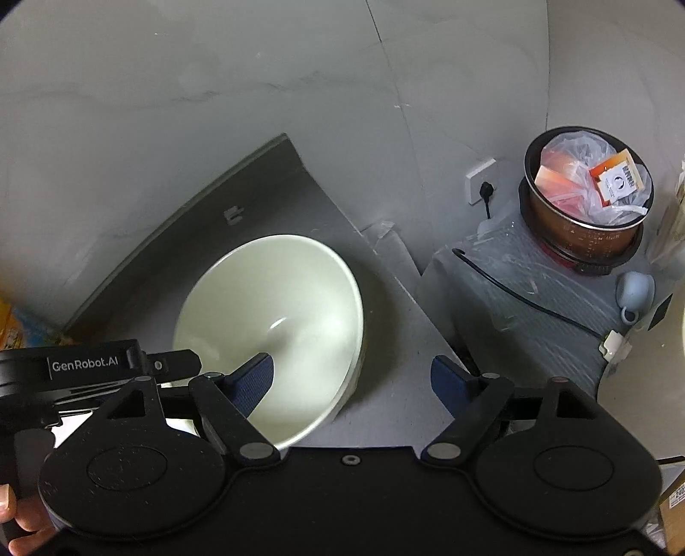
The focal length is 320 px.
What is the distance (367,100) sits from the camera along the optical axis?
1.205ft

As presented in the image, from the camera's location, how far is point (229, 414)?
0.223ft

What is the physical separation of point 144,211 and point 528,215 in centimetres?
56.2

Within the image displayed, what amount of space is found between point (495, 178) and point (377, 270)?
0.496 metres

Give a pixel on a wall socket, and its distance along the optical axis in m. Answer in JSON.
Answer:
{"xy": [478, 180], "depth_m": 0.588}

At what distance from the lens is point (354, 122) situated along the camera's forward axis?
0.383 metres

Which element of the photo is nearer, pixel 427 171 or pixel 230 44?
pixel 230 44

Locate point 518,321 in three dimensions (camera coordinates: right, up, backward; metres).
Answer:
(0.249, -0.058, -0.428)

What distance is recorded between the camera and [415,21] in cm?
29.9

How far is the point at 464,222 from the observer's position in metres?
0.680

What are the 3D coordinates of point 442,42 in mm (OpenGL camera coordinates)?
(126, 340, -337)

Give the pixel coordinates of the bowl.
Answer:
(274, 317)

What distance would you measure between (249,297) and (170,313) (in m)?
0.168

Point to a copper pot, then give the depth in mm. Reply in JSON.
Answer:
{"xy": [582, 214], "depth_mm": 352}

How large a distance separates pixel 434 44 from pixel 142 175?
16.29 inches

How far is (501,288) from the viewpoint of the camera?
1.500 feet

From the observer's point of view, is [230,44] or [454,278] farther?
[454,278]

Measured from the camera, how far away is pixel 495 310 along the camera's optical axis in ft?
1.470

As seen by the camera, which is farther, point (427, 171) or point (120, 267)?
point (427, 171)

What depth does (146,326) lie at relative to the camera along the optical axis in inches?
13.14
